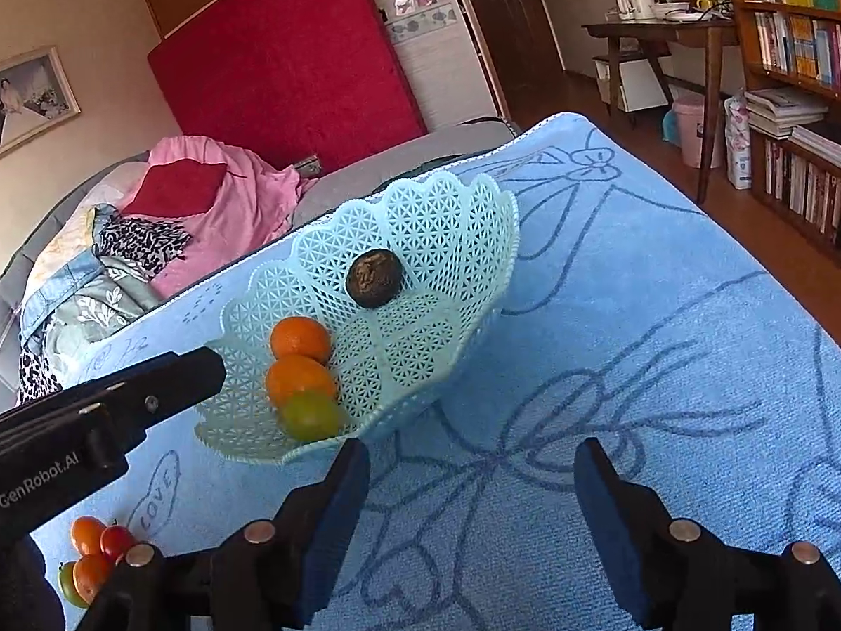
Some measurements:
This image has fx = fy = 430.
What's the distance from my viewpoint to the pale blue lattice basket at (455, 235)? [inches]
about 10.9 in
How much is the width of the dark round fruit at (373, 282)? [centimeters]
about 4.2 cm
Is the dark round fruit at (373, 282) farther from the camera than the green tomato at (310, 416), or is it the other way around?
the dark round fruit
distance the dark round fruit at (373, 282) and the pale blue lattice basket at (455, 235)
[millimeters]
about 63 mm
